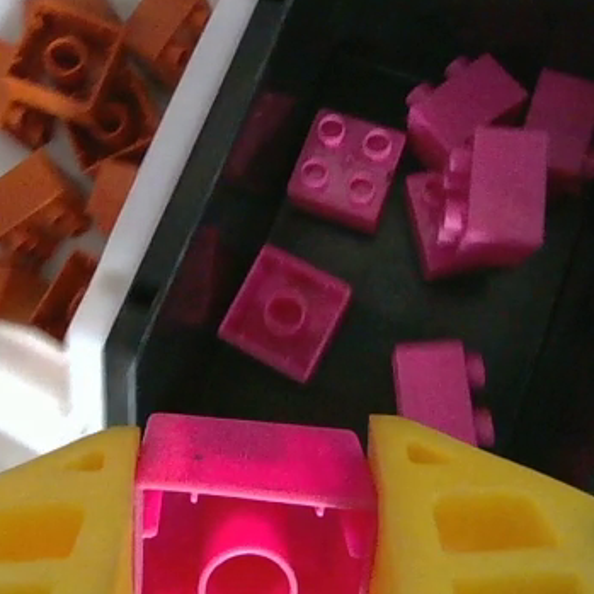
Q1. When the pink brick @ (x=285, y=317) is moved to the orange-brown lego @ (x=162, y=31), is the motion up or down in the image?
a) down b) up
A1. b

Q2. In which direction, left or right, would the orange-brown lego @ (x=162, y=31) need to slide to be horizontally centred in this wrist-camera image?
a) right b) left
A2. a

Q3. As the image shows it, is the orange-brown lego @ (x=162, y=31) left or right of the pink brick @ (x=285, y=317)?
a) right b) left
A3. b

Q4. Does the width of the pink brick @ (x=285, y=317) fall short of 6 centimeters?
a) No b) Yes
A4. b

